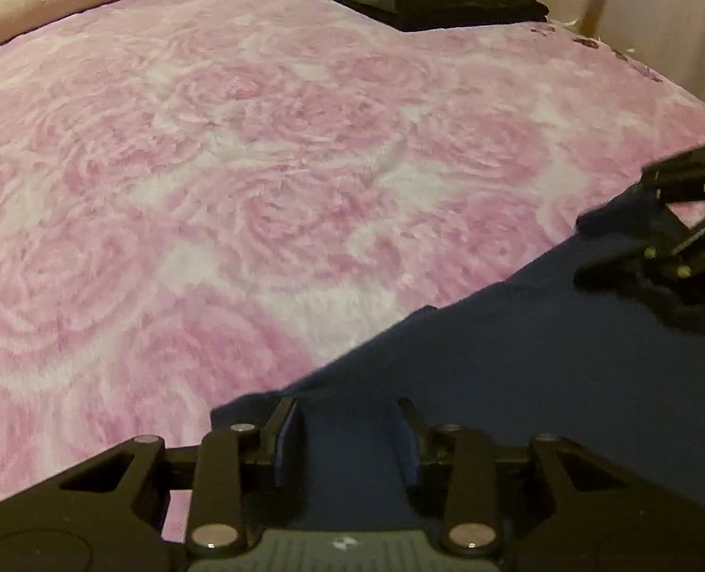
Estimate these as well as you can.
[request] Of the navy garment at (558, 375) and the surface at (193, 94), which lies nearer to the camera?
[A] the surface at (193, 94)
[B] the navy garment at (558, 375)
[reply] [B] the navy garment at (558, 375)
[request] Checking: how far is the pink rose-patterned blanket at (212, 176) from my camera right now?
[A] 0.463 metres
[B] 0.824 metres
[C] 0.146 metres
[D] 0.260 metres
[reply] [D] 0.260 metres
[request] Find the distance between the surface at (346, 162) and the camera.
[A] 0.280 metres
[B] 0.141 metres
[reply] [A] 0.280 metres
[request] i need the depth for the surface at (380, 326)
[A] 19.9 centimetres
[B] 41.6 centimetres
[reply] [A] 19.9 centimetres
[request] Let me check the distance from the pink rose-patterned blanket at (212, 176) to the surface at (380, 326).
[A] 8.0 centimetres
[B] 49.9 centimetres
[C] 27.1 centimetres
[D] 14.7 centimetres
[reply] [D] 14.7 centimetres
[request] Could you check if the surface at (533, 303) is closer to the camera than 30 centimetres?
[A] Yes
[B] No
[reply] [A] Yes
